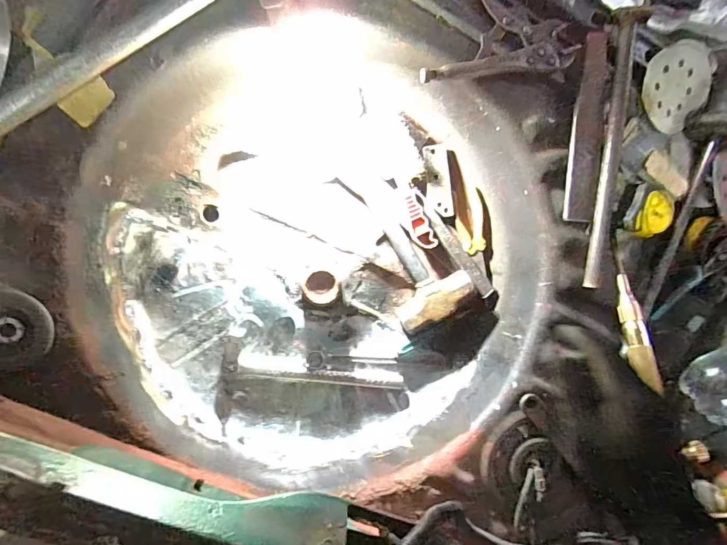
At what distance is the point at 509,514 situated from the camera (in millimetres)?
610

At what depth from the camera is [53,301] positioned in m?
0.477

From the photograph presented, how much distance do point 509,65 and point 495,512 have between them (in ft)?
2.058

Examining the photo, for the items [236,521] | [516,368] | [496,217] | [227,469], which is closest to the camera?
[236,521]

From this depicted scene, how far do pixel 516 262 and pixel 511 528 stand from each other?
1.294 feet

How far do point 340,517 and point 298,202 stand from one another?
44.8cm

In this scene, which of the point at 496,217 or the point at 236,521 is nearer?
the point at 236,521

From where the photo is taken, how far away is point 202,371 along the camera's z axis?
24.84 inches

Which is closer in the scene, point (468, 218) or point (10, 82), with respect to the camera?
point (10, 82)

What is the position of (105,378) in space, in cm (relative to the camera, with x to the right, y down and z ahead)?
(-30.7, 12.6, 50.4)

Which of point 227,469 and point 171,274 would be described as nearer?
point 227,469

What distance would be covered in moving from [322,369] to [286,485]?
17.1 centimetres

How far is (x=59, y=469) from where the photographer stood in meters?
0.278

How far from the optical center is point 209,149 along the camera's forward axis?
0.636 metres

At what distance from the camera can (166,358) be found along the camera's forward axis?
2.013 feet

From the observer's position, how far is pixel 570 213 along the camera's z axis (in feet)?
1.950

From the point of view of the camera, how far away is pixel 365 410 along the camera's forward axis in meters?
0.701

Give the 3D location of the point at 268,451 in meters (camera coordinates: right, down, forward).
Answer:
(-0.144, 0.272, 0.639)

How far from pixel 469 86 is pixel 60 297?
57.0cm

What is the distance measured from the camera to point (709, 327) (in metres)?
0.629

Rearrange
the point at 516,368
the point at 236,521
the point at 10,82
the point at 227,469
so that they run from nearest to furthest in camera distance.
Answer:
the point at 236,521
the point at 10,82
the point at 227,469
the point at 516,368

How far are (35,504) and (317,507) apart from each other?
0.618 ft

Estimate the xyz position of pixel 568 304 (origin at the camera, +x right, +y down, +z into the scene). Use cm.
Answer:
(30.0, 4.7, 61.0)
